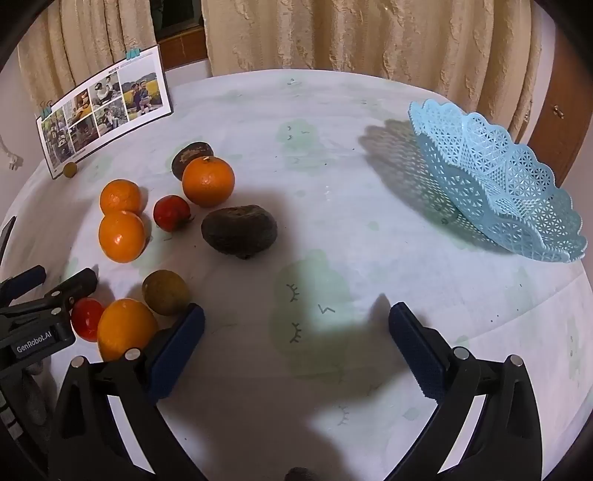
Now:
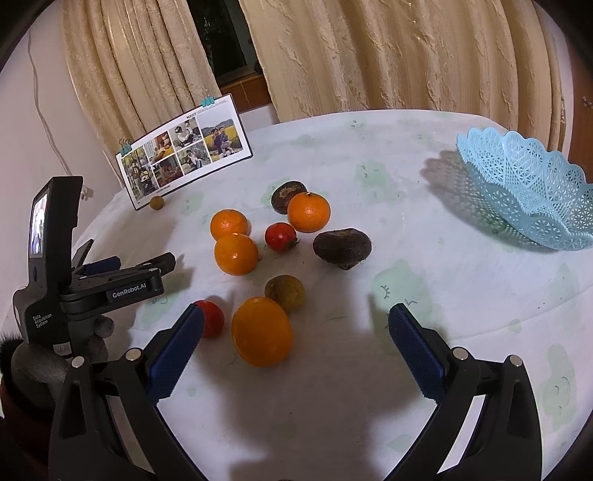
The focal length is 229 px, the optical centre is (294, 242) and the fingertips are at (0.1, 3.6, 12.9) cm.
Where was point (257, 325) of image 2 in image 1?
[117, 340]
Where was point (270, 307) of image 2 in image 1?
[137, 315]
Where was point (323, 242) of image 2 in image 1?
[211, 226]
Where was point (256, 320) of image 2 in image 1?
[116, 335]
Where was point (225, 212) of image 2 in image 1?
[114, 183]
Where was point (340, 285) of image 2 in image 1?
[235, 279]
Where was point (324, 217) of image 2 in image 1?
[224, 188]
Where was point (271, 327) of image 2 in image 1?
[132, 343]
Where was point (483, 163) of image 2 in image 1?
[436, 139]
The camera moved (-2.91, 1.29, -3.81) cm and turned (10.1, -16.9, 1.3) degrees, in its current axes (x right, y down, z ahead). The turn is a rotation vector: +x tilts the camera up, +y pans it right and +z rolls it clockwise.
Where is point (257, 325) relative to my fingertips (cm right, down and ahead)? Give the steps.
In image 1: (117, 340)
Lens distortion: too large to triangulate
Depth by eye ≈ 12.2 cm
Right of the camera ≈ -2.1 cm
Down from the camera ≈ 4.7 cm
From the fingertips = (right, down, depth) − fingertips = (-2.1, 4.7, 12.2) − (0.1, 3.6, 12.9) = (-2.2, 1.1, -0.7) cm
Between the fingers? maybe
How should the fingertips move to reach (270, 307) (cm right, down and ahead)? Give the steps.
In image 1: (137, 315)
Lens distortion: too large to triangulate
Depth by eye ≈ 13.2 cm
Right of the camera ≈ -1.4 cm
Down from the camera ≈ 3.9 cm
From the fingertips = (right, down, depth) − fingertips = (-1.4, 3.9, 13.2) − (0.1, 3.6, 12.9) = (-1.5, 0.3, 0.3) cm
Between the fingers? yes
